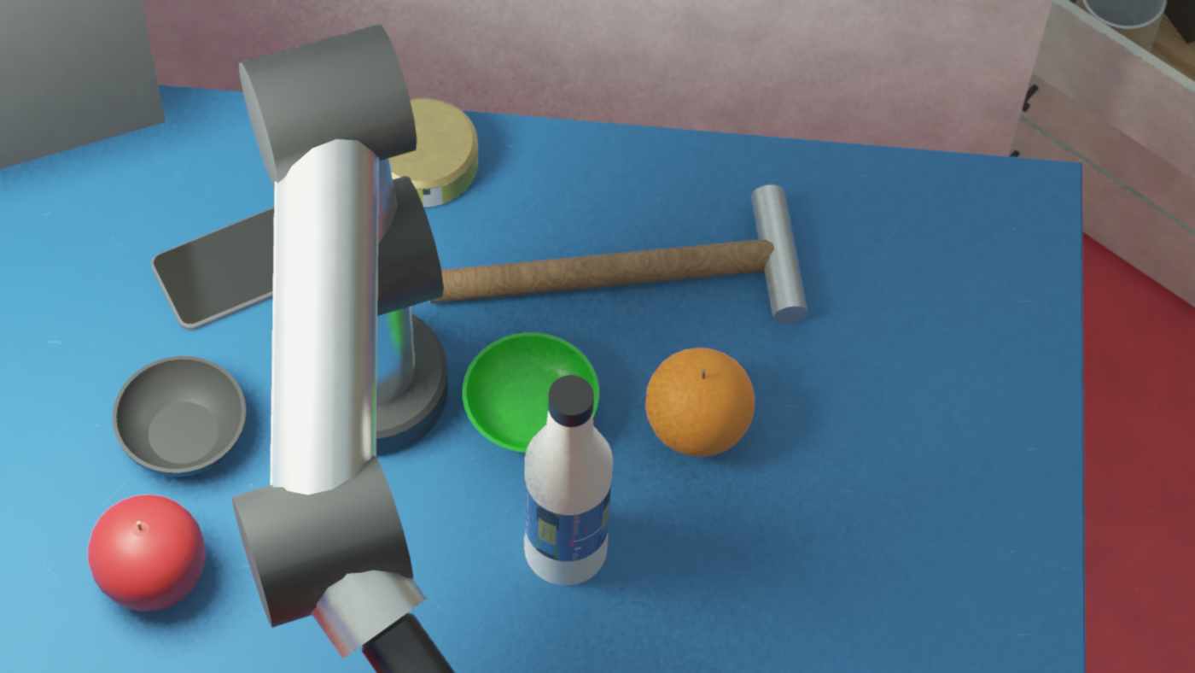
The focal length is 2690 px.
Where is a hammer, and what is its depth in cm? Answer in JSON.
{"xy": [656, 266], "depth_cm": 205.3}
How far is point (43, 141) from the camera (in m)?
2.01
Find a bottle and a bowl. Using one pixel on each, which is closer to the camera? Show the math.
Bottle: at (568, 488), depth ≈ 181.7 cm
Bowl: at (520, 385), depth ≈ 202.0 cm
Compare the depths: 181.7 < 202.0
Closer to the camera: bottle
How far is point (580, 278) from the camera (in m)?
2.05
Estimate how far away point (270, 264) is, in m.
2.06
